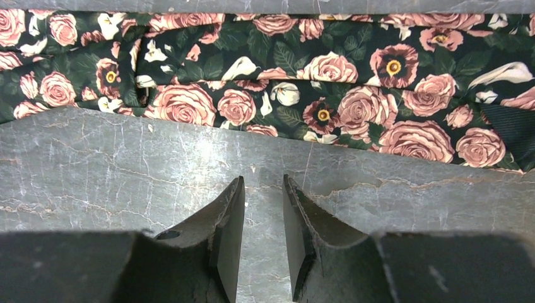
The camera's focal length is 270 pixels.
the cloth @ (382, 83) distance along gripper axis:
0.035 m.
the cloth horizontal side vs hand:
Right.
